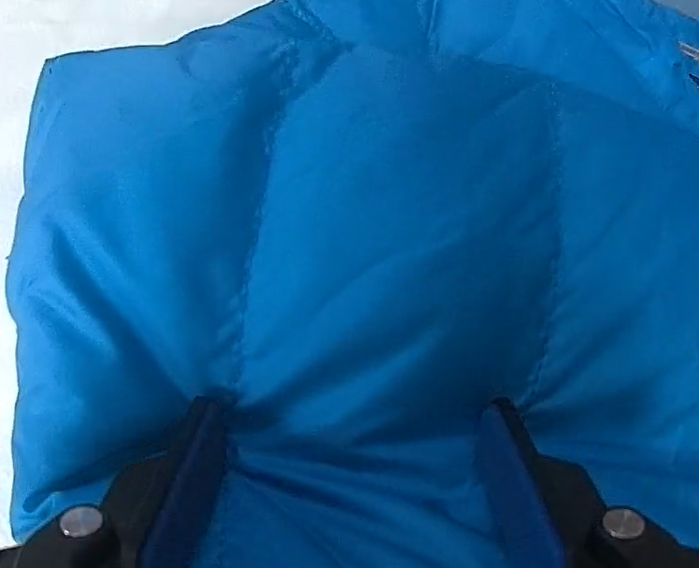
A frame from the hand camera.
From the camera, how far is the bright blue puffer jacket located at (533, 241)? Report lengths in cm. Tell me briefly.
Maybe 12.1 cm.
